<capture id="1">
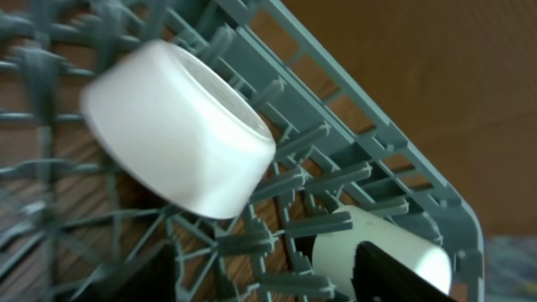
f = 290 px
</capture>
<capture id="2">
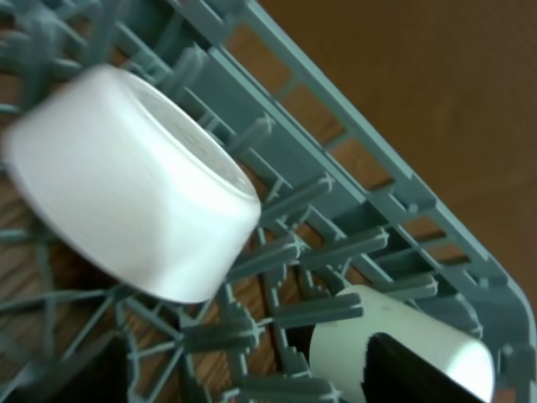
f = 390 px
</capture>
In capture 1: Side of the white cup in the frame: right.
